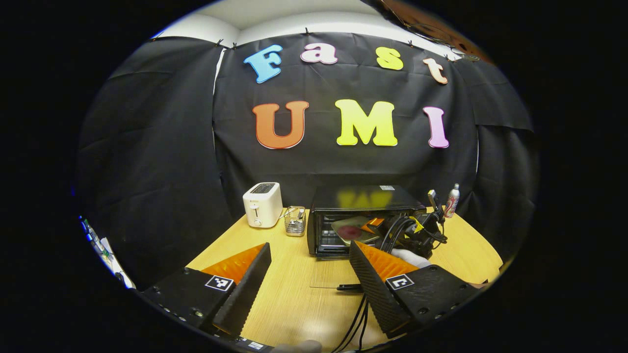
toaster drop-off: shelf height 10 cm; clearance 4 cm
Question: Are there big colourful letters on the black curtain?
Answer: Yes, big colourful letters are on the black curtain.

Question: Kindly provide the distance between the point at <351, 288> and the spot at pixel <391, 153>. Report lengths in mm.
Answer: Around 694 millimeters.

Question: Find the distance between the spot at pixel <249, 161> and the camera. Report lengths in mm.
Answer: It's about 780 millimeters away.

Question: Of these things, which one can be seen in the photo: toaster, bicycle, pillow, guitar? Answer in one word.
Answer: Toaster

Question: Which one is farther, camera-wise: the black oven at <366, 199> or the spot at pixel <290, 189>?
Answer: Farther: the spot at pixel <290, 189>

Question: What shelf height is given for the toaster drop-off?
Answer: The shelf height given for the toaster drop-off is 10 cm.

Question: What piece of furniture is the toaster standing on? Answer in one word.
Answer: Table

